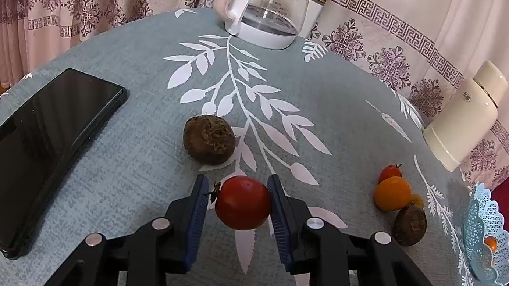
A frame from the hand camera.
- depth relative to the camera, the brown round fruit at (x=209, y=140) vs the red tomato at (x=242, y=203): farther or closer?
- Farther
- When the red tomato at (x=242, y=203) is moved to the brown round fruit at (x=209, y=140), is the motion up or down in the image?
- Up
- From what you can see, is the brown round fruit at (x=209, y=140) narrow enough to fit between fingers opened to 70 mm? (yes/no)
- Yes
